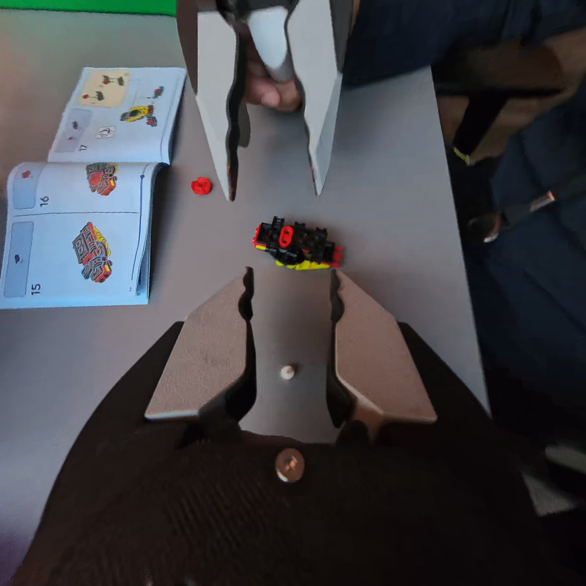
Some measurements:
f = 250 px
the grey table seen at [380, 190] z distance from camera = 21 centimeters
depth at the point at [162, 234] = 19 centimeters
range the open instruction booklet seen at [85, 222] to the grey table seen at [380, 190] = 23 centimeters
